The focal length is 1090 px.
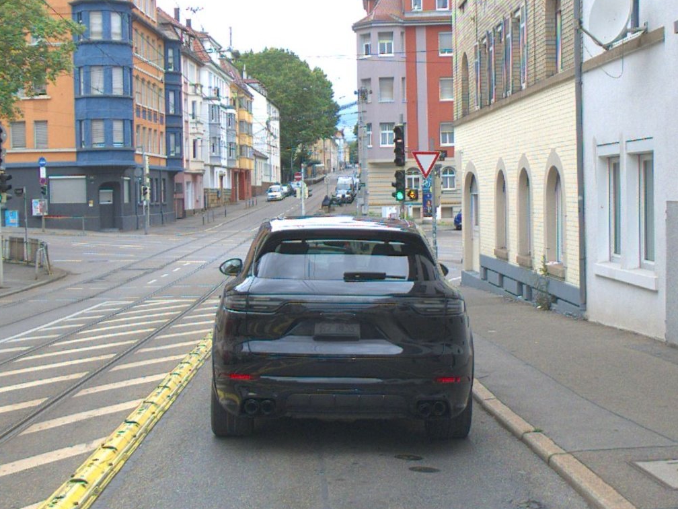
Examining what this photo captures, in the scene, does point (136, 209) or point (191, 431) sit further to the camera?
point (136, 209)

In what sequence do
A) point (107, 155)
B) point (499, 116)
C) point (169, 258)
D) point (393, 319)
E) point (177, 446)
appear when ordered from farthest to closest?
1. point (107, 155)
2. point (169, 258)
3. point (499, 116)
4. point (177, 446)
5. point (393, 319)

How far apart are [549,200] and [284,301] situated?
13598 mm

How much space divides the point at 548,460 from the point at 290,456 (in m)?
1.75

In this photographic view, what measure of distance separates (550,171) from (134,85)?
60590 millimetres

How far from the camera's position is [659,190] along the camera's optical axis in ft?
45.7

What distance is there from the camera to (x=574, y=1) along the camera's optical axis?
18.1m

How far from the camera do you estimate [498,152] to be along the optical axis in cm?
2550

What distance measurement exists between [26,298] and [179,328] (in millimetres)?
10892

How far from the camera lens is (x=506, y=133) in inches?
961

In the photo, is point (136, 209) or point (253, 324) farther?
point (136, 209)

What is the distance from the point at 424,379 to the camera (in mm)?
7477

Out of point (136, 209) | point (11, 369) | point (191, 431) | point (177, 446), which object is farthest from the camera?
point (136, 209)

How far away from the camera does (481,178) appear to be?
2798cm

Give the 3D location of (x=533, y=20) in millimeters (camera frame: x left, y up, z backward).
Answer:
(-3828, 4372, -21229)

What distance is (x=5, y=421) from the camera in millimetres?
9107

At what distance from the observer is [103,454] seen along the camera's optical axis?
7.25 meters

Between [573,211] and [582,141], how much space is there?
157cm

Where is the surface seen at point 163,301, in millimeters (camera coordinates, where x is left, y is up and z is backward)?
(4005, -1026, -24734)

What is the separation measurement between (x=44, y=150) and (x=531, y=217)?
54.5m

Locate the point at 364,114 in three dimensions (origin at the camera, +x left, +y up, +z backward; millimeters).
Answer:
(-1687, 8618, -69847)

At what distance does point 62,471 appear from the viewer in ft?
23.1
